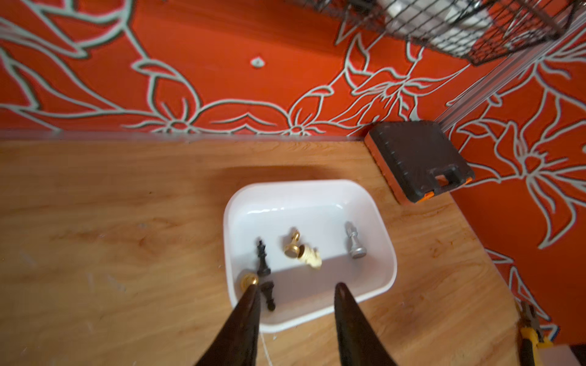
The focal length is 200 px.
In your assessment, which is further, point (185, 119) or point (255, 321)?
point (185, 119)

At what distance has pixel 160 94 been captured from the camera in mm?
308

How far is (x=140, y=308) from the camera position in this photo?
0.23m

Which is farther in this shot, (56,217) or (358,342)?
(56,217)

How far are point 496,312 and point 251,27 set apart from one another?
0.66m

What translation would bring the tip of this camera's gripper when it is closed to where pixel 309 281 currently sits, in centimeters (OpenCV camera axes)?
(2.0, 9.8, 21.4)

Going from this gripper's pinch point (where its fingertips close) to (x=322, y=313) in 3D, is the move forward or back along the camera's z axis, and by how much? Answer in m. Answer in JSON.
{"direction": "forward", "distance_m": 0.141}

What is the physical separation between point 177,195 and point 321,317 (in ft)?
0.89

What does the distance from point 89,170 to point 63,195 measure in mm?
40

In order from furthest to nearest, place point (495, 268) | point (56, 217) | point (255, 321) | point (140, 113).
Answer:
1. point (495, 268)
2. point (140, 113)
3. point (56, 217)
4. point (255, 321)

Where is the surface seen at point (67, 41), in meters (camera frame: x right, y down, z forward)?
(-0.256, -0.141, 0.229)

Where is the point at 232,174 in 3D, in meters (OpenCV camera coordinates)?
(-0.111, -0.004, 0.354)

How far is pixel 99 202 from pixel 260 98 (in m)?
0.27

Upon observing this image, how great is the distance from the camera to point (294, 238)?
323 millimetres

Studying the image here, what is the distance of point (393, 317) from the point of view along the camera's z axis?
333mm

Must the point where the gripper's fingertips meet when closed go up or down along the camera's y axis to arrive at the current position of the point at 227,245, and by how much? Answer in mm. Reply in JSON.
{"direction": "down", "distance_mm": 23}

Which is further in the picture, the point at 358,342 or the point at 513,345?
the point at 513,345

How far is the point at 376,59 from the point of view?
382mm

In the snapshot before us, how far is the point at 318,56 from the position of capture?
33.8cm

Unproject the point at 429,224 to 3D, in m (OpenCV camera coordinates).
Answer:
(0.305, 0.102, 0.471)

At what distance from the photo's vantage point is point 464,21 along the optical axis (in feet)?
0.58

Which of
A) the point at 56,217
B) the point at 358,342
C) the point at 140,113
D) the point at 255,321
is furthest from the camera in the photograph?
the point at 140,113

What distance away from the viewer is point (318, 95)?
0.41m

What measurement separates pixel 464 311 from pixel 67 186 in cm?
66.2

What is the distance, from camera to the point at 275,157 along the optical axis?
40.6cm

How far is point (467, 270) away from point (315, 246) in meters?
0.36

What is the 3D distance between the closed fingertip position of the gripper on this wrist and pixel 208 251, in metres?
0.23
